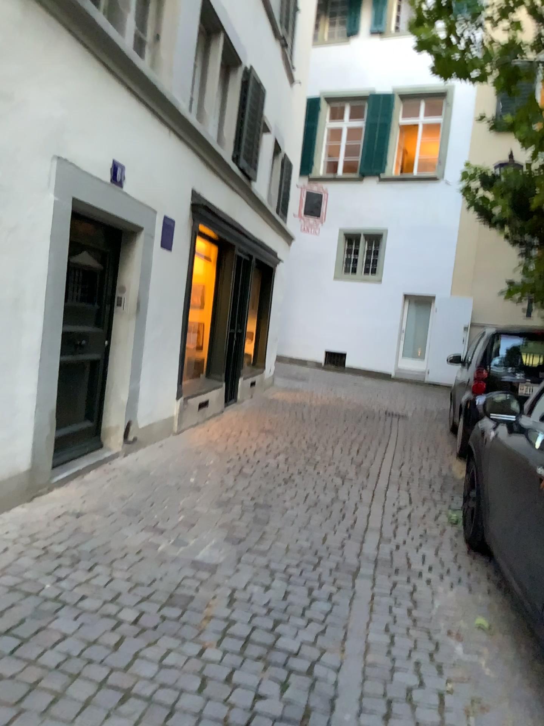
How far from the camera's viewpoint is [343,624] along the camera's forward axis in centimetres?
268

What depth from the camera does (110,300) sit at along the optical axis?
4.80m

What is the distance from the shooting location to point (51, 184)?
3.48 meters

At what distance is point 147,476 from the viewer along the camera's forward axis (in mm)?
4531

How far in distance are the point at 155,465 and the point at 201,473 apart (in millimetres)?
384

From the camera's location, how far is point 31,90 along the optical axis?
10.5 ft

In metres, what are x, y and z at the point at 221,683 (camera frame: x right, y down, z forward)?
(-0.18, 1.15, 2.12)

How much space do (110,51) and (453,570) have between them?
3.92m

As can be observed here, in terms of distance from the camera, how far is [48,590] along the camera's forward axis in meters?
2.62

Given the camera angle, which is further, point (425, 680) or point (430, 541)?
point (430, 541)

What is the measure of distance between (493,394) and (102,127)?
3.02m

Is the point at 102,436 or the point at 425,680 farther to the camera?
the point at 102,436

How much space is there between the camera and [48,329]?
140 inches

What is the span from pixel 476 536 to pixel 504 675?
38.7 inches

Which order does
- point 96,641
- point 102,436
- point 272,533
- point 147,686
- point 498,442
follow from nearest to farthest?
point 147,686 < point 96,641 < point 498,442 < point 272,533 < point 102,436

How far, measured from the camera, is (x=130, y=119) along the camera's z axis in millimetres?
4477

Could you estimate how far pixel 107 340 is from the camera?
4.86 metres

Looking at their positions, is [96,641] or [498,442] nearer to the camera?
[96,641]

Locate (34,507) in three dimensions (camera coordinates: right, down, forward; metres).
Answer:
(-1.41, 0.91, 3.59)

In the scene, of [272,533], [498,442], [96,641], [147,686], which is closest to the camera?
[147,686]

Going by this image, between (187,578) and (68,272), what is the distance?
2.30m

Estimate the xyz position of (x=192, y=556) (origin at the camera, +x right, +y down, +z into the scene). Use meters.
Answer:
(-0.41, 1.06, 3.19)

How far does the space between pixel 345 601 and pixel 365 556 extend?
0.65 metres
